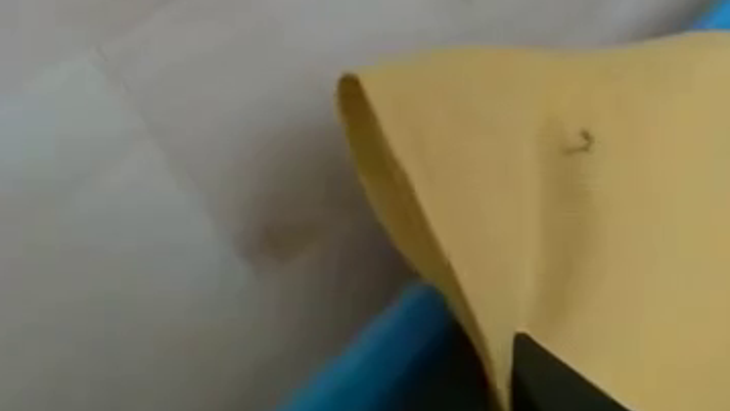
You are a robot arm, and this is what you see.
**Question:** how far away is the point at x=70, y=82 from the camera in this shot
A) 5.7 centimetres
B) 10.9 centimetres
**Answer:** B) 10.9 centimetres

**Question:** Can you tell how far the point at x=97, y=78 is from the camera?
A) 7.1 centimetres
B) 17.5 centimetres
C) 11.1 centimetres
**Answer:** C) 11.1 centimetres

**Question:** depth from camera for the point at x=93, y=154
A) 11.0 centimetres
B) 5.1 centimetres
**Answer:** A) 11.0 centimetres

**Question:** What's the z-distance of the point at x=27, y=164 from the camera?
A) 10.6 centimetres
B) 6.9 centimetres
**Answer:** A) 10.6 centimetres

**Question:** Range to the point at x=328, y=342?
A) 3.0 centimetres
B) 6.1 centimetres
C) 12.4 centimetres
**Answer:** C) 12.4 centimetres

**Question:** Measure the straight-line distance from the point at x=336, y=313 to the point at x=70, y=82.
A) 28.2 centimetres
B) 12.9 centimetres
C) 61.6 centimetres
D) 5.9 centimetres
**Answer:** D) 5.9 centimetres

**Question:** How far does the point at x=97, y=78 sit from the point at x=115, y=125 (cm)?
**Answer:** 0.8 centimetres.

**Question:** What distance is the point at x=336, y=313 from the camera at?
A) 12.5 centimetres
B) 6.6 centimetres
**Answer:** A) 12.5 centimetres

